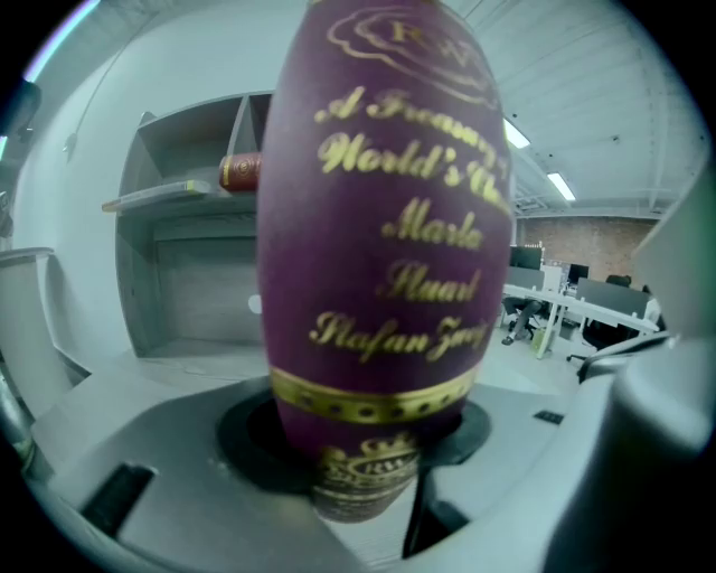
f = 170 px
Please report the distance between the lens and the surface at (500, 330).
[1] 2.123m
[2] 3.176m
[1]
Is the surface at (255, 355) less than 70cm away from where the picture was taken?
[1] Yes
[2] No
[1]
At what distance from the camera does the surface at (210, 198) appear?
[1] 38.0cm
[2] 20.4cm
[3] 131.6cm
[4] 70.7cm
[2]
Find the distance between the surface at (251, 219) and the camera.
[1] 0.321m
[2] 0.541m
[1]
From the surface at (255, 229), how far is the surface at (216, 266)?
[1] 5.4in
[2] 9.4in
[1]
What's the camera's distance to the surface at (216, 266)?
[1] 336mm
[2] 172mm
[1]
